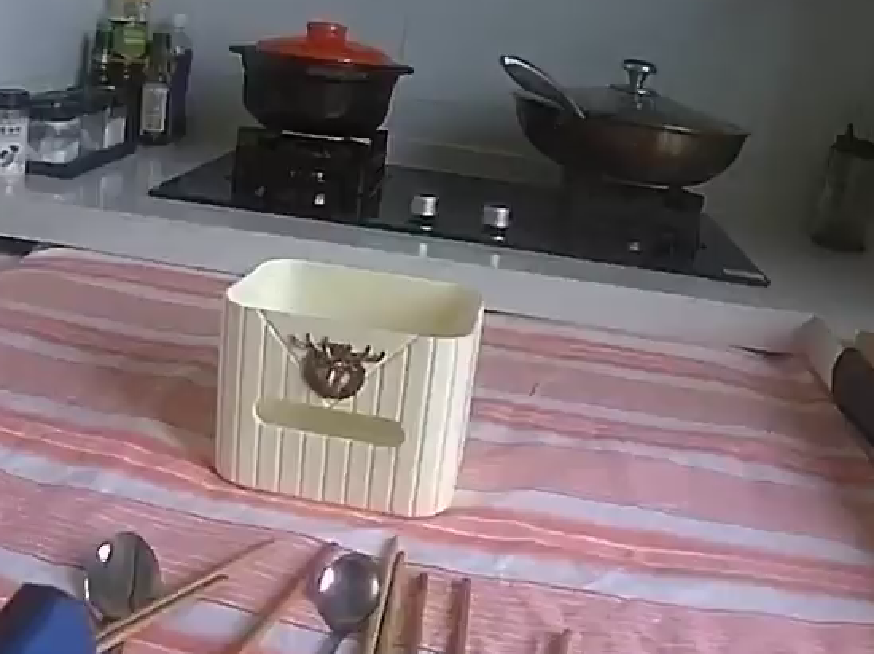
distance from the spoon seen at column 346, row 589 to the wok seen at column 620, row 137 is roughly 799 millimetres
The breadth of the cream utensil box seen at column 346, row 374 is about 160 millimetres.
